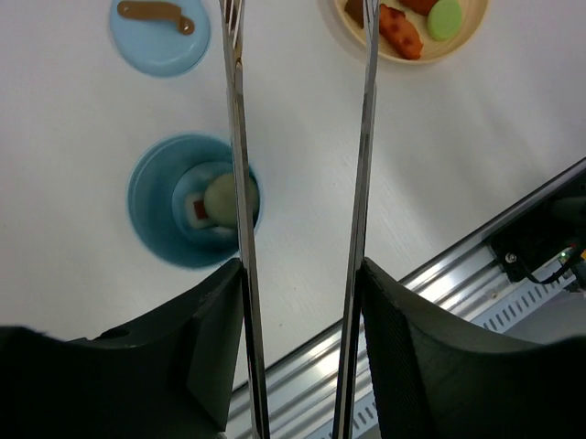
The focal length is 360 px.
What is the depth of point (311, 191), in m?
0.44
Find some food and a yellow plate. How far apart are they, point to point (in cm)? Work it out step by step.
Food: pixel (397, 31), depth: about 41.9 cm
Yellow plate: pixel (436, 50), depth: about 44.1 cm
Difference in the image plane: about 5.6 cm
Depth difference = 44.1 - 41.9 = 2.2 cm
Distance = sqrt(difference in the image plane^2 + depth difference^2) = sqrt(5.6^2 + 2.2^2) = 6.0 cm
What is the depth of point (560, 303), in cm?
48.1
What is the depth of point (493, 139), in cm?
46.1
